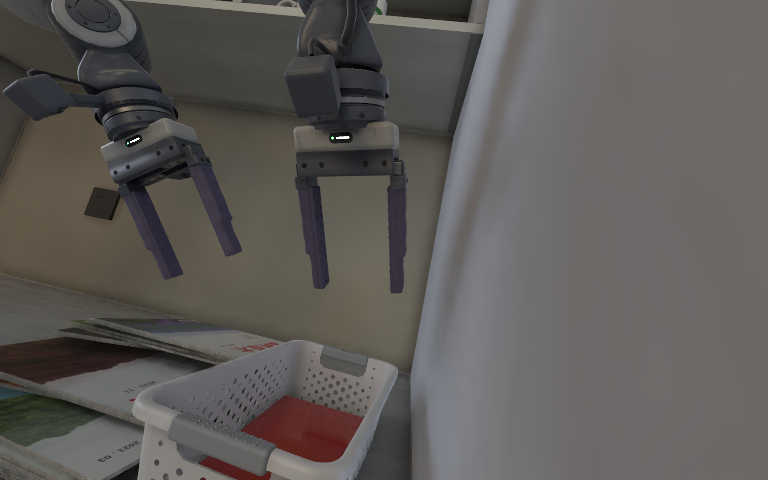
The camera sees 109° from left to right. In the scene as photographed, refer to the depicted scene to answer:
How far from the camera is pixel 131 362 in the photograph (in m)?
0.374

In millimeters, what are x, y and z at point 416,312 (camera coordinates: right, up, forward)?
(79, -177, 675)

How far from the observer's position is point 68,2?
25.0 centimetres

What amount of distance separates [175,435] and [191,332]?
0.366 m

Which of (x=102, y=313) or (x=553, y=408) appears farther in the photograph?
(x=102, y=313)

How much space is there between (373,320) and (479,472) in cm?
58.3

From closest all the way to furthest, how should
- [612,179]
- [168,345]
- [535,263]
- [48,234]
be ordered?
[612,179], [535,263], [168,345], [48,234]

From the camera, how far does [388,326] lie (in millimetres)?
675

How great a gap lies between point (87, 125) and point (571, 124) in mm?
1282

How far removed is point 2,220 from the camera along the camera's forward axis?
2.711 feet

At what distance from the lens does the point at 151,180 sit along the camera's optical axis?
31.0 cm

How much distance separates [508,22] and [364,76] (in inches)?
5.75

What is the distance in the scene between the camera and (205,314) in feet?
2.368

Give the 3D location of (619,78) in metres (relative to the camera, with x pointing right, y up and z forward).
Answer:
(0.058, 0.040, 0.068)

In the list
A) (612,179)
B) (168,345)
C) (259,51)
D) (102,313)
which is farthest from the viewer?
(102,313)

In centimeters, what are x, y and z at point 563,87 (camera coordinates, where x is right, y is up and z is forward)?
(6.5, 5.5, 10.0)

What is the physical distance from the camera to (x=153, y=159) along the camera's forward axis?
279mm

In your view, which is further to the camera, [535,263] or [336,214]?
[336,214]

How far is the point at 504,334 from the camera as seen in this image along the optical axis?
11.2 centimetres

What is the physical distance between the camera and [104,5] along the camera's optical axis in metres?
0.263

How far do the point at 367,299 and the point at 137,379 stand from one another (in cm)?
43.9

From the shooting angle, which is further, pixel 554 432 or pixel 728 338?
pixel 554 432

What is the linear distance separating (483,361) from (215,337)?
49.4 cm
